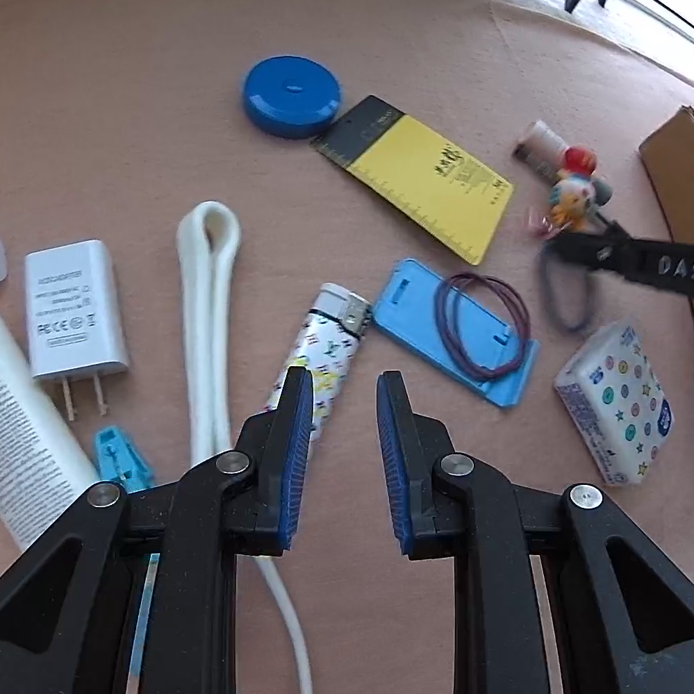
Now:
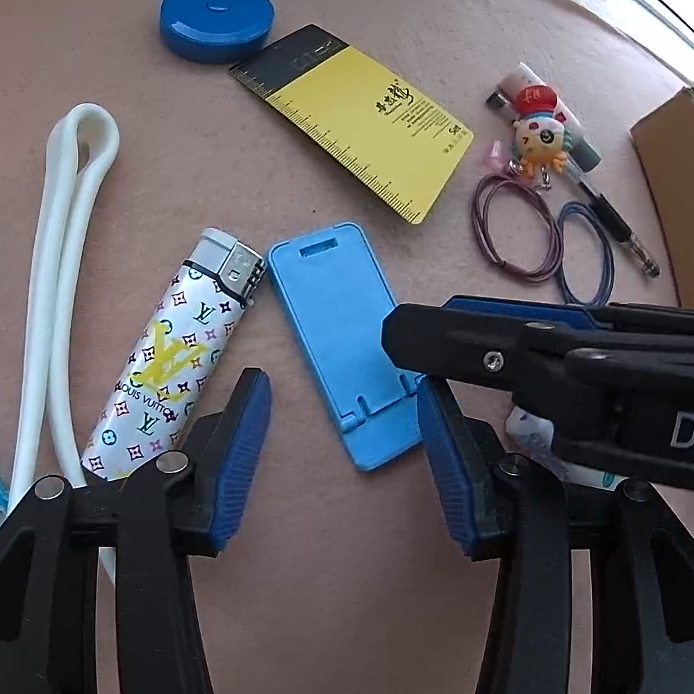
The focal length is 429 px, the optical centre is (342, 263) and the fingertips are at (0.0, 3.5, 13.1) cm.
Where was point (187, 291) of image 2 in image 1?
[317, 333]
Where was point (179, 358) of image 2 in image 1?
[316, 384]
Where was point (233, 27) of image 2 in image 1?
[311, 106]
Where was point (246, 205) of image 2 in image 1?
[346, 260]
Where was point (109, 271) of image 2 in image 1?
[243, 324]
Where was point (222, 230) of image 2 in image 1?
[336, 284]
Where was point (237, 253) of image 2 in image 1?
[352, 302]
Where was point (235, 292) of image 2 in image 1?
[353, 331]
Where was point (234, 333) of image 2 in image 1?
[353, 361]
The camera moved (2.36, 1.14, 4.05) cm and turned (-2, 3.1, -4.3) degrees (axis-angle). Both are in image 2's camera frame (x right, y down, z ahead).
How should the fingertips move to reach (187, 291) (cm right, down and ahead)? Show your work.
Match in image 1: (317, 333)
Lens distortion: small
Without the rotation = (317, 333) rotated by (2, -3.1, 4.3) degrees = (289, 315)
Parallax in x = 289 − 187 = 102 px
Pixels from centre = 289 − 342 = -53 px
Depth = (focal length × move right − pixels from centre × move ahead) ÷ parallax = (429 × 2.36 − (-53) × 4.05) ÷ 102 = (1012.44 − (-214.65)) ÷ 102 = 1227.09 ÷ 102 = 12.0 cm
Right of the camera ≈ -4.5 cm
Down from the camera ≈ 0.8 cm
From the fingertips = (right, down, depth) − fingertips = (-4.5, 0.8, 12.0) − (0.0, 3.5, 13.1) = (-4.5, -2.7, -1.1) cm
Between the fingers? no
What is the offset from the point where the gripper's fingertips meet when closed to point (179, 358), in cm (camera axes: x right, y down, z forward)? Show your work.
Match in image 1: (316, 384)
Lens distortion: too large to triangulate
Estimated depth ≈ 10.8 cm
Right of the camera ≈ -4.4 cm
Down from the camera ≈ 2.6 cm
From the fingertips = (right, down, depth) − fingertips = (-4.4, 2.6, 10.8) − (0.0, 3.5, 13.1) = (-4.4, -0.9, -2.3) cm
Between the fingers? maybe
